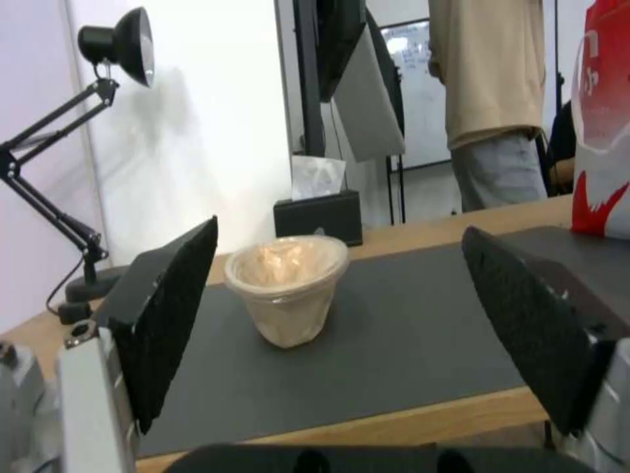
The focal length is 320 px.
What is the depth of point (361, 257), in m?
0.654
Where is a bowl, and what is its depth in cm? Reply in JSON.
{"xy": [287, 289], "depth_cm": 30.4}
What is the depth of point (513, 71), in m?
1.136
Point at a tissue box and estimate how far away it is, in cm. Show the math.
Pixel: (318, 216)
Endpoints: (275, 225), (360, 217)
Apparent size = √((360 − 275)² + (225 − 217)²) = 85 px
Real size ≈ 19.6 cm
Distance = focal length × real size / apparent size = 320 × 19.6 / 85 = 73.8 cm
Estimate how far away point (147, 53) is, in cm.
71.5
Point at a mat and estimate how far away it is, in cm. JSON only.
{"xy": [393, 341], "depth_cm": 34.6}
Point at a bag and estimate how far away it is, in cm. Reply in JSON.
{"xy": [600, 131], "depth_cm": 47.1}
